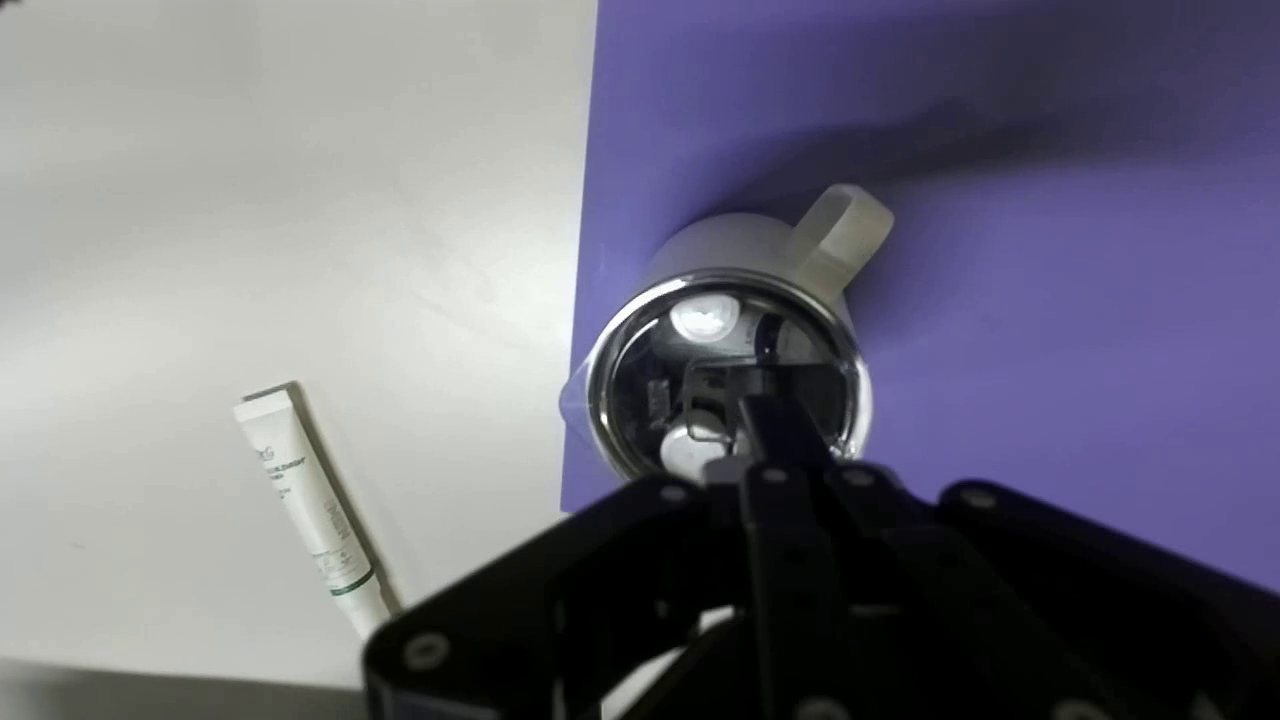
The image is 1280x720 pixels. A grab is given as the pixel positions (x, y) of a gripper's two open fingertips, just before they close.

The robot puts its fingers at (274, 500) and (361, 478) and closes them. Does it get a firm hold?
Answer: Yes

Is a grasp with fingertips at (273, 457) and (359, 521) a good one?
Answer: No

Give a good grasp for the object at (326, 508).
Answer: [[271, 513], [377, 490]]

